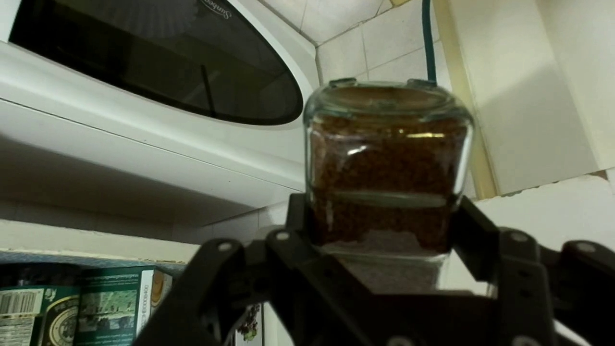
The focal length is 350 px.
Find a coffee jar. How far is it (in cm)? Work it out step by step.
Location: (389, 129)
Endpoints: (306, 184), (462, 188)
Span in pixels = √((462 − 306)² + (188 − 184)²) = 156 px
True span ≈ 5.6 cm
Depth = focal length × true span / span in pixels = 350 × 5.6 / 156 = 12.6 cm
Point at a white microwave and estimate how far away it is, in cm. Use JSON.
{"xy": [156, 88], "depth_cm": 32.6}
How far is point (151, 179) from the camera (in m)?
0.410
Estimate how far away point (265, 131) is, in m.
0.414
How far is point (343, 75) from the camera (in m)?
0.563
